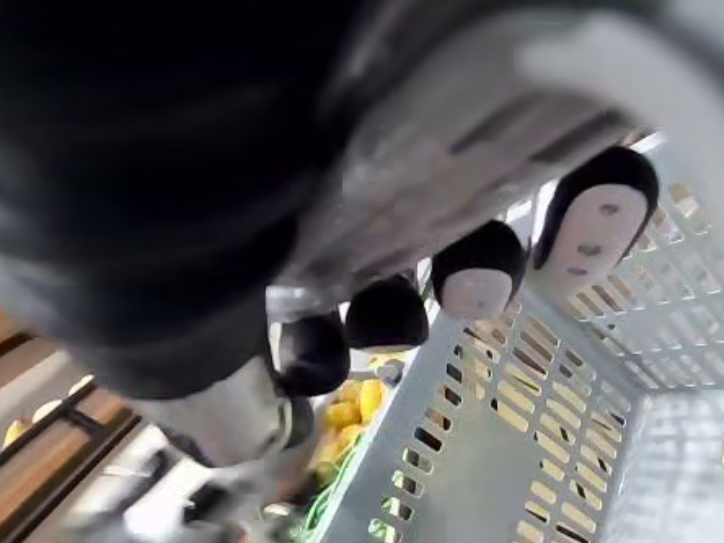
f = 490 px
1. How far does point (155,264) lie from the point of view of this shot? Give it in metres. No need to be exact. Answer in JSON.
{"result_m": 0.07}
2. Looking at this photo, is point (586,139) or point (263,403) farther from where the picture was taken? Answer in JSON.
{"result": "point (263,403)"}
3. If you stretched a string from point (191,341) straight to point (263,403), how long would it be? Give it in metres. No need to be exact. Answer in JSON.
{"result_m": 0.03}
4. Give me the range from the camera to point (460,439). Give it in metres. No need to be exact. Answer in JSON.
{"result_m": 0.28}
5. Looking at this photo, would you say point (191,341) is nearer to the camera than point (317,278)? Answer in JSON.
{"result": true}
